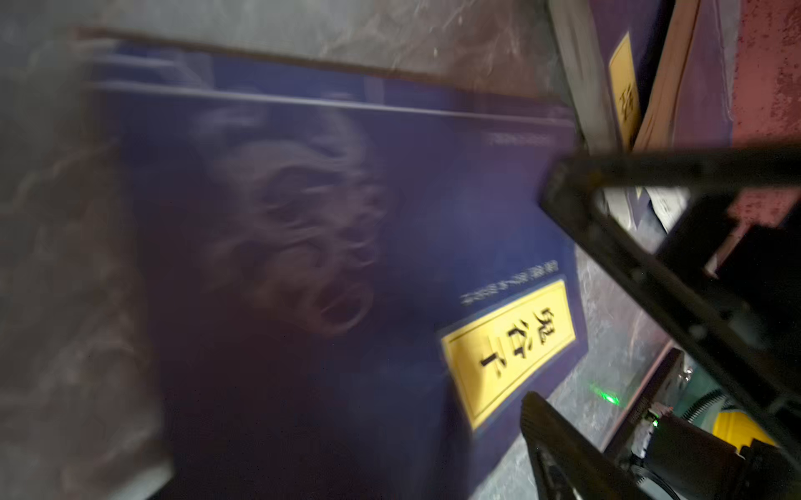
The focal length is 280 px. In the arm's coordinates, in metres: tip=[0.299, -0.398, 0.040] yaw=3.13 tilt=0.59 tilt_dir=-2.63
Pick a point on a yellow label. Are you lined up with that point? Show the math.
Yellow label: pixel (621, 63)
Spot straight below the gripper: (363, 370)
Gap right in the picture ≈ 0.148 m
Gap up in the picture ≈ 0.132 m
Picture right, in the arm's axes = (cos(yaw), sin(yaw)) = (cos(3.13), sin(3.13)) = (-1.000, 0.012)
Picture up, in the arm's axes = (-sin(yaw), cos(yaw)) = (-0.012, -1.000)
Move = gap right · picture right + gap up · picture up = 0.148 · (-1.000, 0.012) + 0.132 · (-0.012, -1.000) = (-0.150, -0.130) m
Goal = tip + move = (0.299, -0.398) + (-0.150, -0.130) = (0.149, -0.528) m
Length of the move = √((-0.150)² + (-0.130)²) = 0.198 m
Lined up (within 0.02 m)? 0.198 ≥ 0.02, so no
